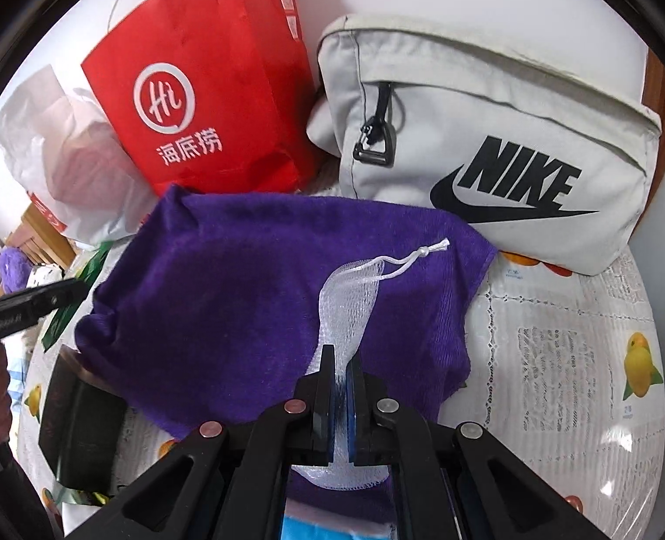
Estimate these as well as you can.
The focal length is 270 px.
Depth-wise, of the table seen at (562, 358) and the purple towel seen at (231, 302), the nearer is the table.
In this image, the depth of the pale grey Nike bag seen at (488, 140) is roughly 14.3 cm.
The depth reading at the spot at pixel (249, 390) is 16.8 cm.
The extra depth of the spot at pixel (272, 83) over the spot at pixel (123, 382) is 3.5 cm.
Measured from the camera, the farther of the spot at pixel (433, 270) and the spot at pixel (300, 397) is the spot at pixel (433, 270).
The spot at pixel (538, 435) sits 11.3 cm from the camera.
